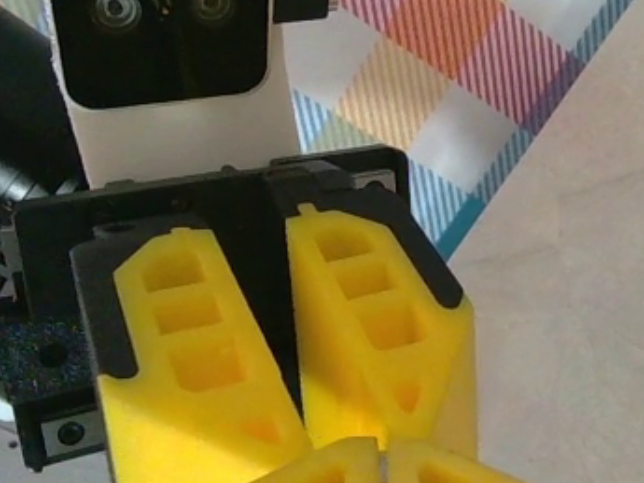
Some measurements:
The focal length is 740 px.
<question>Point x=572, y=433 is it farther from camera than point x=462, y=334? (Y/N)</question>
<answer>Y</answer>
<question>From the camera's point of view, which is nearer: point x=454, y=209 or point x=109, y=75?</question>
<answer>point x=109, y=75</answer>
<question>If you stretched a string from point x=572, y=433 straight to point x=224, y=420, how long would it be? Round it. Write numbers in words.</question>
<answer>sixteen inches</answer>
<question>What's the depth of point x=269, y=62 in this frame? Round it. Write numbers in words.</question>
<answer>six inches</answer>
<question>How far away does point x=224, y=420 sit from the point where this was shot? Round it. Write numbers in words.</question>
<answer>four inches</answer>
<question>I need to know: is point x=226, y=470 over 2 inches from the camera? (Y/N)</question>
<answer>Y</answer>
